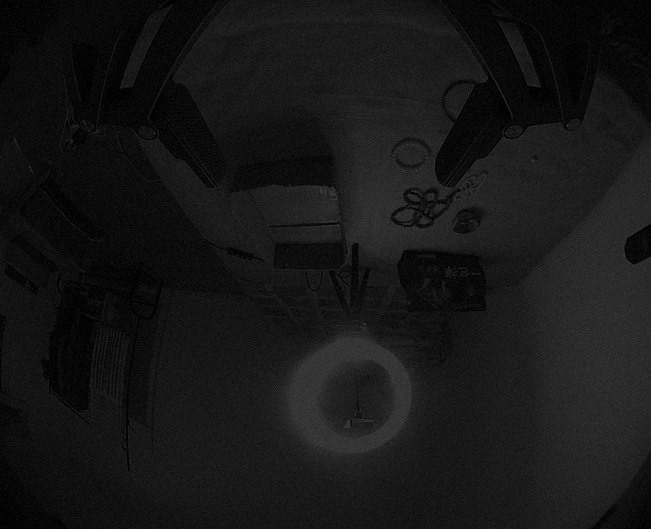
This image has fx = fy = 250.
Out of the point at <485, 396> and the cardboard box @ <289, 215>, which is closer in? the cardboard box @ <289, 215>
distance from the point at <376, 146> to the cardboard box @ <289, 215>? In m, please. 0.223 meters
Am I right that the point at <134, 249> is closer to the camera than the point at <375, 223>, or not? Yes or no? no
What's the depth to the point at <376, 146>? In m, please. 0.332 meters
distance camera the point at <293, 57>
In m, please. 0.216 meters
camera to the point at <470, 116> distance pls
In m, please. 0.069 meters
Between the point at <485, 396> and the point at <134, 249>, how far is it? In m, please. 2.162 meters
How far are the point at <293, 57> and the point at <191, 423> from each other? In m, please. 2.191 meters
